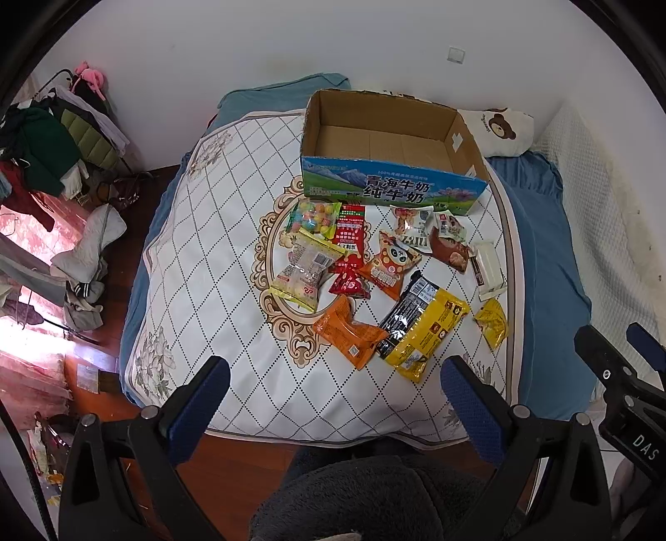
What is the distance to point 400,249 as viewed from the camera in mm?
377

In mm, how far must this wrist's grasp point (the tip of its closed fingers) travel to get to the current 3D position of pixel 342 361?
202

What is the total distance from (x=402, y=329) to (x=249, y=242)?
0.265 metres

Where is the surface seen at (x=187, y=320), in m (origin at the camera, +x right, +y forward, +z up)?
(-0.219, 0.337, -0.059)

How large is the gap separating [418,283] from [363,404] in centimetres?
18.7

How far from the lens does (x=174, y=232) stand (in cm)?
40.0

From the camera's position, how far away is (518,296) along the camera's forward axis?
0.364 m

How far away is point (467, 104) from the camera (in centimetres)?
98.3

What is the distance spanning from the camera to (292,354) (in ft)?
1.072

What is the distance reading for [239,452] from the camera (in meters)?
0.865

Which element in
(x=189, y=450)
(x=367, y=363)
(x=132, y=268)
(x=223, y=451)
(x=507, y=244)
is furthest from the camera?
(x=132, y=268)

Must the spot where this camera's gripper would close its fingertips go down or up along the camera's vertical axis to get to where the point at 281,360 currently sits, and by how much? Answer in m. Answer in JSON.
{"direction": "down", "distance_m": 0.071}

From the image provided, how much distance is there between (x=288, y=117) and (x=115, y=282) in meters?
1.356

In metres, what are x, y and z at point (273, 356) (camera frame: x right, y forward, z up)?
(-0.080, 0.327, -0.100)

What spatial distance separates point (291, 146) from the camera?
0.468 m

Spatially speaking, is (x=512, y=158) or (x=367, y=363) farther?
(x=512, y=158)

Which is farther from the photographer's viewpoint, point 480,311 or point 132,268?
point 132,268

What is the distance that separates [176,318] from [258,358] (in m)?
0.148

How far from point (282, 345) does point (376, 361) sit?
0.127 m

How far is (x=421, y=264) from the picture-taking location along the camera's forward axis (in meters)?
0.380

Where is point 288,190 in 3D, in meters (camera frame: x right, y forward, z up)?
(-0.079, 0.426, 0.159)

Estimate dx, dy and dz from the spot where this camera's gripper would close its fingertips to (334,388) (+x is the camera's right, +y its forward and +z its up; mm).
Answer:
(2, 178, -103)

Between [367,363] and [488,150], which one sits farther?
[488,150]

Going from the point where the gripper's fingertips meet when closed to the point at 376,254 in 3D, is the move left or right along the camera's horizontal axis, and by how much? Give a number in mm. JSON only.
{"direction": "right", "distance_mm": 64}

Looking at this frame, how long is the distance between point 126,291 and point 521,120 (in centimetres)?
230.2

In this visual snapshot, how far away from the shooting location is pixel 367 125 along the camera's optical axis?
0.489 meters

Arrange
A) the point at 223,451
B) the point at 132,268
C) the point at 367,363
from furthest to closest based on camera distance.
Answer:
the point at 132,268
the point at 223,451
the point at 367,363
